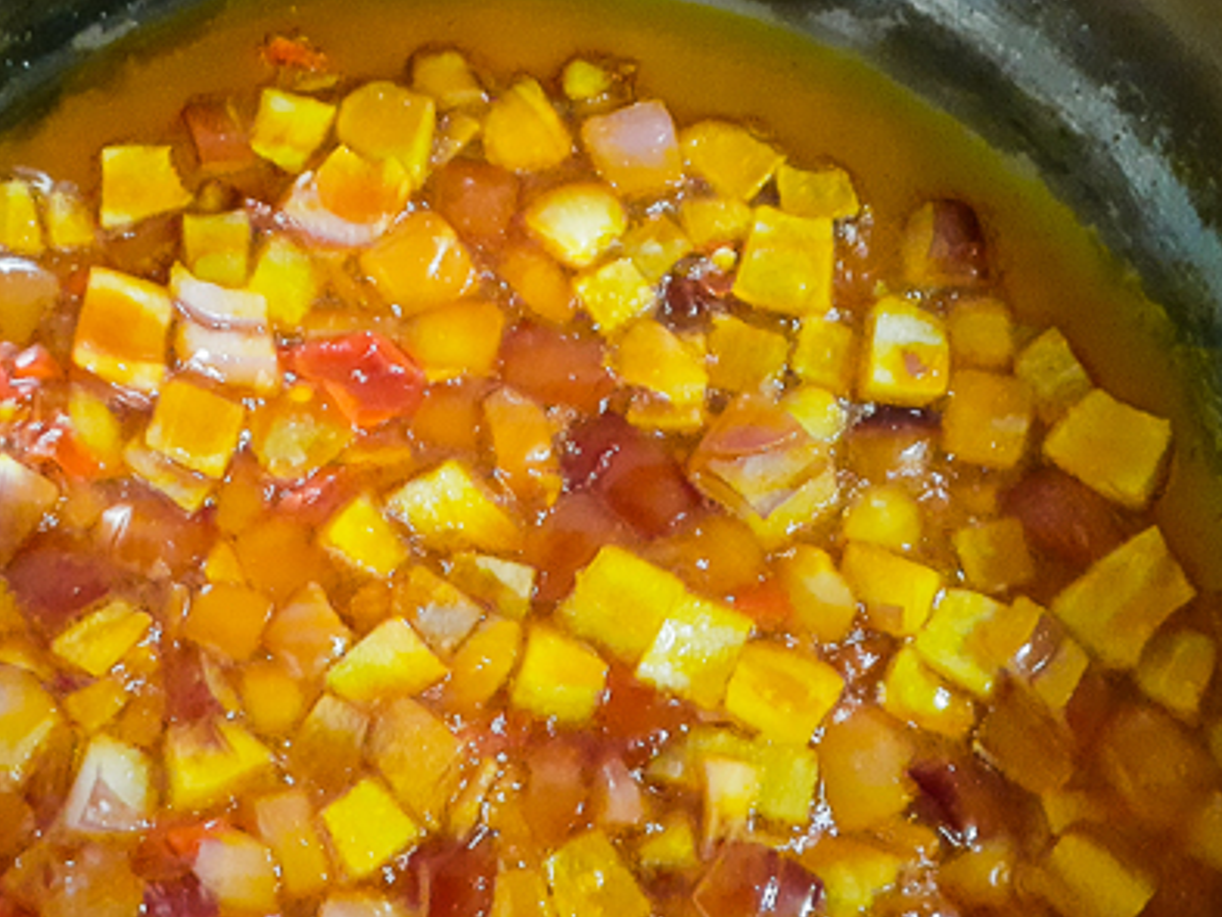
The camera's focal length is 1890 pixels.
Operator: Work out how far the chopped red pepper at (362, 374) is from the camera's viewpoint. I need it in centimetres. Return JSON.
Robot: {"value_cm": 23.9}
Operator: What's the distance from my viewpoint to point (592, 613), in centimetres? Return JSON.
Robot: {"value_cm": 23.2}
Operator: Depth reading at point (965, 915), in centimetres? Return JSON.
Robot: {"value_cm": 23.6}
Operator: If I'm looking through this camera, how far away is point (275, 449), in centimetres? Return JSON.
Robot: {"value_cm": 23.6}
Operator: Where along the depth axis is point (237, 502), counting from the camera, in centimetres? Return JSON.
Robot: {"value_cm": 23.8}
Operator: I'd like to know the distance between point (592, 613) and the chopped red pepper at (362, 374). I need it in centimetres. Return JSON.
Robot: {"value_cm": 4.2}
